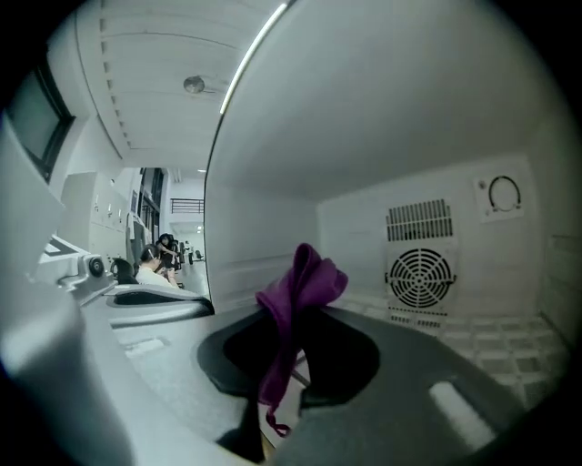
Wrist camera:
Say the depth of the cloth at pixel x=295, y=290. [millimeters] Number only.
98
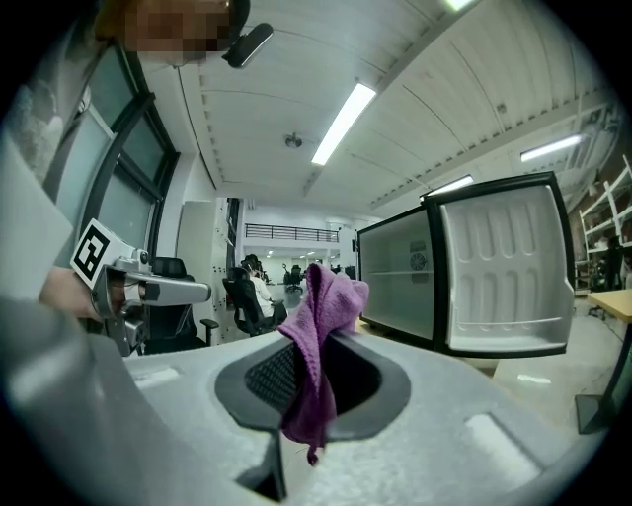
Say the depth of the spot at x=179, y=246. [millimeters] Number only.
1251
